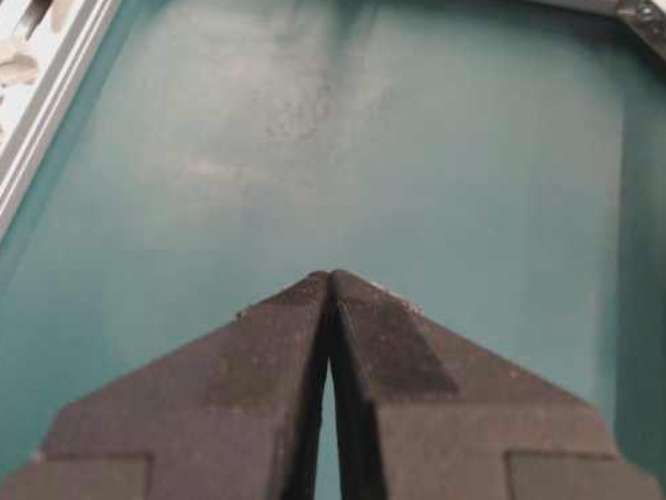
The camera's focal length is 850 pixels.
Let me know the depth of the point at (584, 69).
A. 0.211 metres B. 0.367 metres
B
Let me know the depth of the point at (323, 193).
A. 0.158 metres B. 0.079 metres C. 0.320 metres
C
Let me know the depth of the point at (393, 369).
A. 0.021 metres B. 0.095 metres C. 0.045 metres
B
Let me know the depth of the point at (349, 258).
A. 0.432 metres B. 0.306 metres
B
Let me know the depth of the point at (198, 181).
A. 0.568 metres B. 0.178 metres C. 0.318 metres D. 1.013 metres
C
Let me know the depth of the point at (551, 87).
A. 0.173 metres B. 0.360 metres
B
